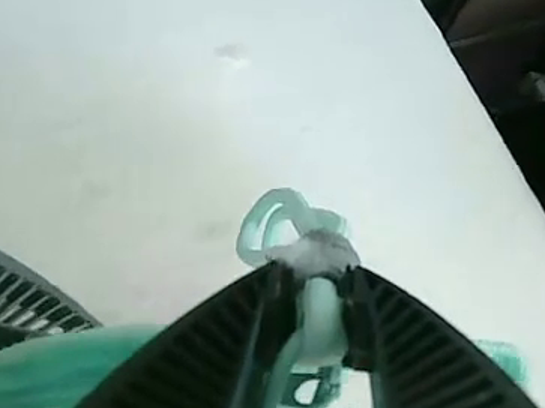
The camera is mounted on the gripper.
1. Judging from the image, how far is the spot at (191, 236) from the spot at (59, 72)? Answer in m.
0.124
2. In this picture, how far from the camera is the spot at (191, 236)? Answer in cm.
40.1
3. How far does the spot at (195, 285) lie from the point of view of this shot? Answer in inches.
15.3
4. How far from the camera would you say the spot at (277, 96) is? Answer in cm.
47.1
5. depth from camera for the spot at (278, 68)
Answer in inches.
19.0
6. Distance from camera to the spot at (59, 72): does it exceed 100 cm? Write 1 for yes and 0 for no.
0
